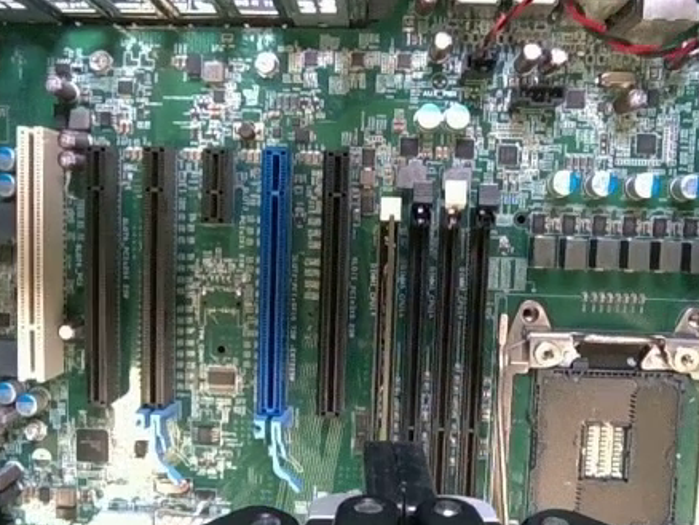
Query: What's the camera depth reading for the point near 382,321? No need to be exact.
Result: I'd say 21 cm.
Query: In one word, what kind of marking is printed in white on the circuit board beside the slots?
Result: Text
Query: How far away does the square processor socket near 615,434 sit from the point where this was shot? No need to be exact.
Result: Around 21 cm.
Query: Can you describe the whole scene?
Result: A green computer motherboard is seen from above, with a row of long vertical slots in white, black and blue and a metal-framed processor socket at the lower right. Small electronic components cover the board, and a red and black cable runs across the top right corner. Part of a dark gripper is visible at the bottom edge.
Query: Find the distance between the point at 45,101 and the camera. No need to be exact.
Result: Depth: 22 cm.
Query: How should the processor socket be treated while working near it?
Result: Keep the gripper and any tools away from its exposed contacts, since they are easily bent or damaged.
